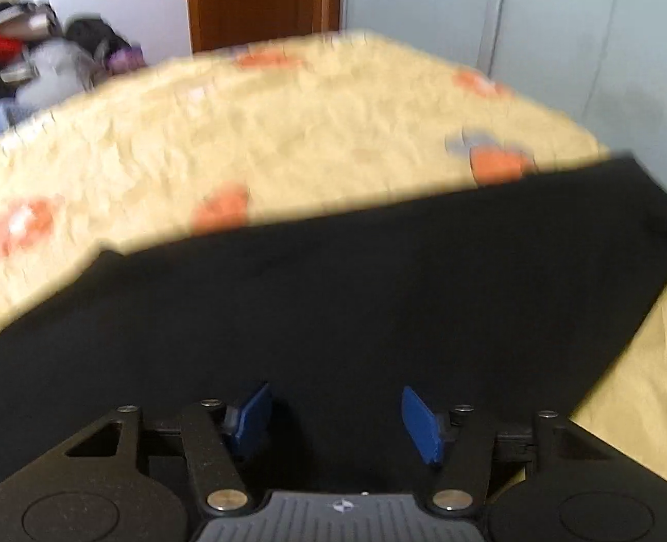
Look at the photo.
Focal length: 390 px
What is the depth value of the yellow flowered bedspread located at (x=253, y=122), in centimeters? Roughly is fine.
36 cm.
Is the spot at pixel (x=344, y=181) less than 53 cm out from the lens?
Yes.
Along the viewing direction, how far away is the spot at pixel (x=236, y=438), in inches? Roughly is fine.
4 in.
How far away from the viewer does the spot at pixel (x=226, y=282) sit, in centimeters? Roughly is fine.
21 cm.
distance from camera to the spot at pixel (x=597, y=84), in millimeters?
556 mm.
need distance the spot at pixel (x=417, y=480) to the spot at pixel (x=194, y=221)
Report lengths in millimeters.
214 mm.
